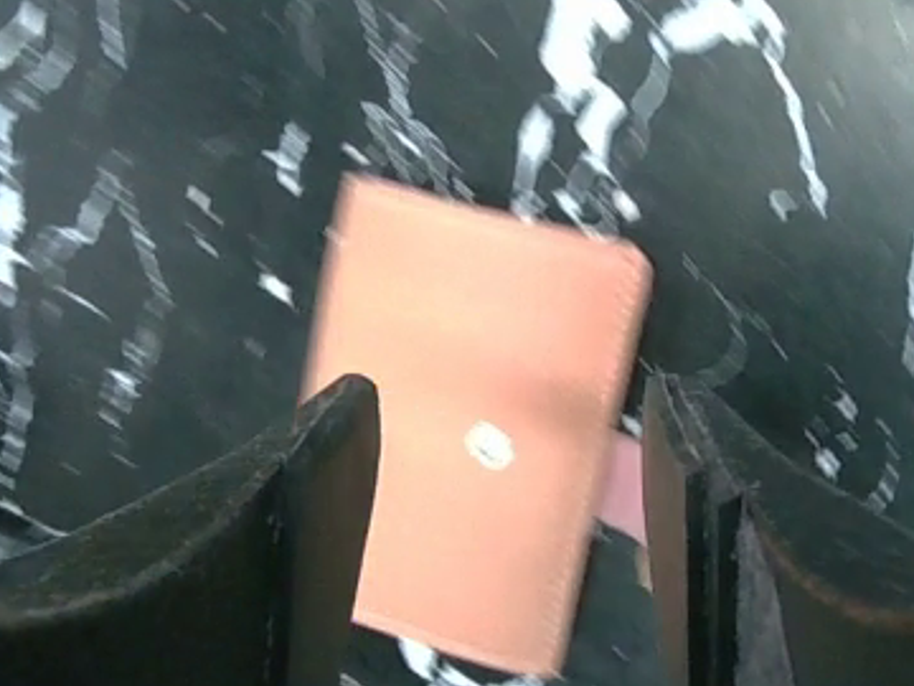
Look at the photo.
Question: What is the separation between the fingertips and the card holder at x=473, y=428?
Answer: 82 millimetres

